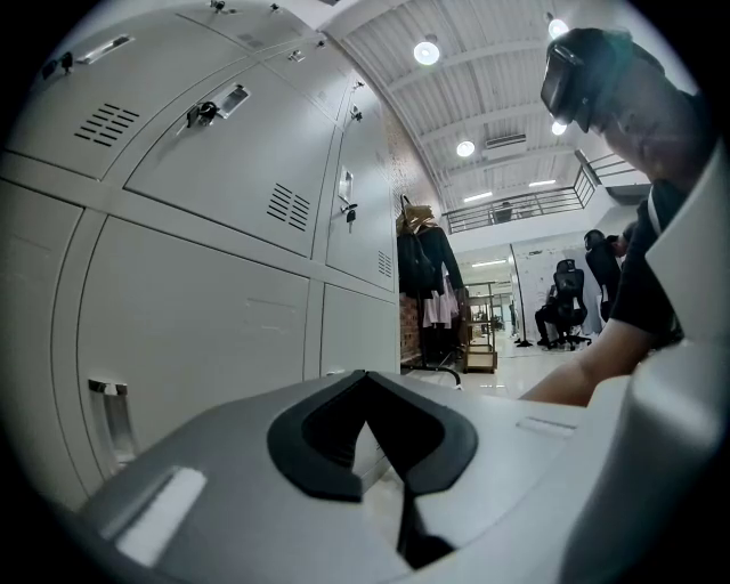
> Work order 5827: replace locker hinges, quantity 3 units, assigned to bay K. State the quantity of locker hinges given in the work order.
The work order gives a quantity of 3 units.
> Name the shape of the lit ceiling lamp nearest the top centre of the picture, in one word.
Round
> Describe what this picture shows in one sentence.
A fisheye view past a black-jawed gripper shows pale metal lockers on the left, a person wearing dark headgear on the right, and a bright room with hanging clothes and office chairs behind.
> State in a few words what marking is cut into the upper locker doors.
Rows of short ventilation slots
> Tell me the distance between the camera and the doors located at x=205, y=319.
about 14 centimeters
